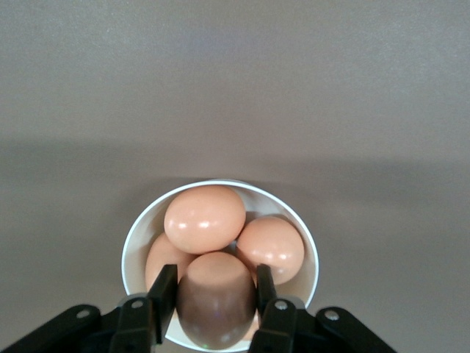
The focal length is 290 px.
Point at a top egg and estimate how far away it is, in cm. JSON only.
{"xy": [204, 217], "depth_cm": 16.1}
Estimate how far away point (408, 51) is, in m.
0.18
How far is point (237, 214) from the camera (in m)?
0.17
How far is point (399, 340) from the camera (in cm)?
23.4
